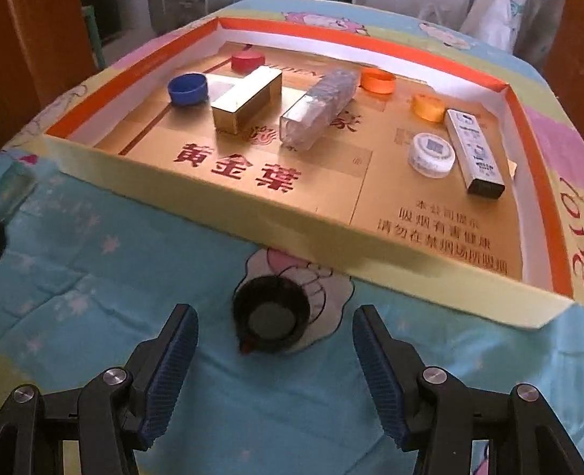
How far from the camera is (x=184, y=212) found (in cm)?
15.5

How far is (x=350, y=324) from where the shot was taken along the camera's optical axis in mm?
132

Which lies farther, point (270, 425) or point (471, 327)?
point (471, 327)

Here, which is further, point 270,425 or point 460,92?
point 460,92

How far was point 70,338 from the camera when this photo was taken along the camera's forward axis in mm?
118

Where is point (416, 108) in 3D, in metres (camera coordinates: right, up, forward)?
(0.095, 0.096, 0.224)

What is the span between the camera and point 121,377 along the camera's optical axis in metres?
0.073

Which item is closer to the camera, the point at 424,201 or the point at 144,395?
the point at 144,395

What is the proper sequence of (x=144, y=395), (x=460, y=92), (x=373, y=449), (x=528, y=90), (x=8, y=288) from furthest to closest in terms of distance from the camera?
(x=528, y=90) → (x=460, y=92) → (x=8, y=288) → (x=373, y=449) → (x=144, y=395)

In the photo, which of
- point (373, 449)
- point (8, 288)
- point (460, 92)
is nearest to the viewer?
point (373, 449)

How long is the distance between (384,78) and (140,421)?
0.270 meters

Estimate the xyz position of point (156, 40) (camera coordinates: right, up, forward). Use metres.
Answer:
(-0.160, 0.235, 0.319)

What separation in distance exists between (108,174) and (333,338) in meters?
0.139

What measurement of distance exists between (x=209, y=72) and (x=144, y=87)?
58 millimetres

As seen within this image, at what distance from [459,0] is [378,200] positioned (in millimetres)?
2016

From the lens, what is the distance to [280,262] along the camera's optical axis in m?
0.147

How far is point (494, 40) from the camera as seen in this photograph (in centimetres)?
96.2

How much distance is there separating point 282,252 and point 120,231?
0.277 ft

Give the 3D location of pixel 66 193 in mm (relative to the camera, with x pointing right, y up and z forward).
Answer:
(-138, 26, 167)

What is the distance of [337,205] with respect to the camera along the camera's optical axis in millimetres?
169

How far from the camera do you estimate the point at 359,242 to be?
125mm

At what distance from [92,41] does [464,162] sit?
167.2cm

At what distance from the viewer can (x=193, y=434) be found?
101mm
